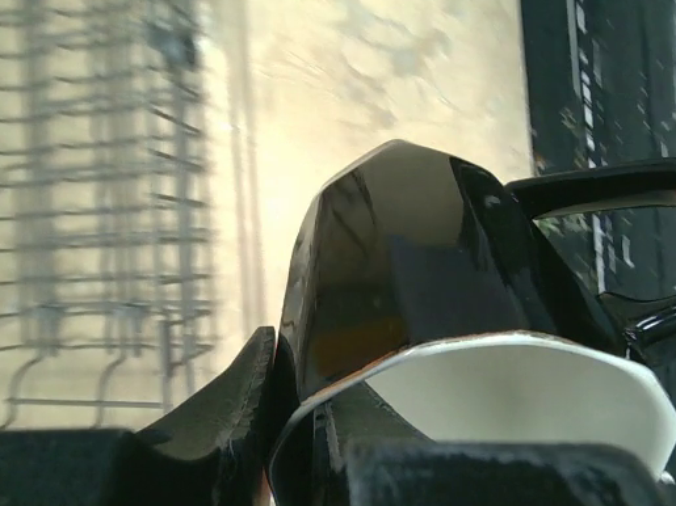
### Depth check: is pixel column 512, row 379 in front of pixel column 267, row 312 from the camera's point of view?
Yes

### Depth check: is pixel column 348, row 285 in front of pixel column 110, row 359 from the camera's point of view?
Yes

### Depth check: is pixel column 183, row 92 in front of pixel column 395, row 289 from the camera's point of view?
No

### how far away is pixel column 36, row 102 from the camera in this shot
I need it in cm. Just the number.
44.4

### Find the distance between pixel column 267, row 312 and pixel column 36, row 102. I need it in cm. Just the number.
27.9

